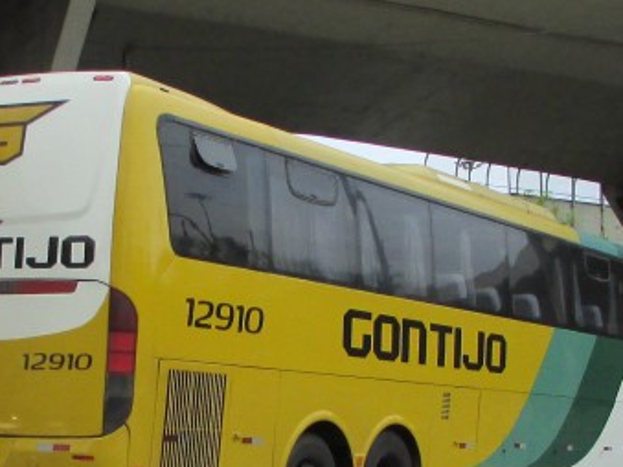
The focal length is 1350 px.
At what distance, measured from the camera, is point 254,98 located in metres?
23.8

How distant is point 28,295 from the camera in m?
9.68

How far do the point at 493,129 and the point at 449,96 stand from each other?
83.5 inches

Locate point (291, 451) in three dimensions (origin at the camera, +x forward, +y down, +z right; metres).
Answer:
(10.83, 1.75, -0.16)

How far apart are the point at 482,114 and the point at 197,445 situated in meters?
17.9

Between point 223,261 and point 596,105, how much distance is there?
61.9 ft

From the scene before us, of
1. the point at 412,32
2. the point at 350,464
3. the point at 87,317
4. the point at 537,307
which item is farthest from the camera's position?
the point at 412,32

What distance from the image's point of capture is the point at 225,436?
10170 mm

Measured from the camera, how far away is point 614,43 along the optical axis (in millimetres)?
20476

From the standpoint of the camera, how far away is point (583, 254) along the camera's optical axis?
15424mm

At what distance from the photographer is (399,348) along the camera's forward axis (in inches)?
480

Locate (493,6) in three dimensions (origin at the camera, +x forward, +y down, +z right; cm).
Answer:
(1875, -313, 251)

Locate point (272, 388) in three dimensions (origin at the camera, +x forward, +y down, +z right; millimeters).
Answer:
(10645, 1228, -305)

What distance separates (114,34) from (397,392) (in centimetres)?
1054

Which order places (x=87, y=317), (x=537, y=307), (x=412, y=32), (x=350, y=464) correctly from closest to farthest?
(x=87, y=317) → (x=350, y=464) → (x=537, y=307) → (x=412, y=32)

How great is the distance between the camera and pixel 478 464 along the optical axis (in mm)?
13426

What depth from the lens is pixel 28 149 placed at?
997 cm

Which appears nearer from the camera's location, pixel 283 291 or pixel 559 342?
pixel 283 291

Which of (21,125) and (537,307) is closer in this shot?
(21,125)

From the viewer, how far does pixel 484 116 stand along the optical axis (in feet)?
88.4

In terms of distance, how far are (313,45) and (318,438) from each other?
1224 cm

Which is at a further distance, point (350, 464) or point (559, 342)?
point (559, 342)

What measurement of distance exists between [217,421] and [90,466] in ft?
3.99
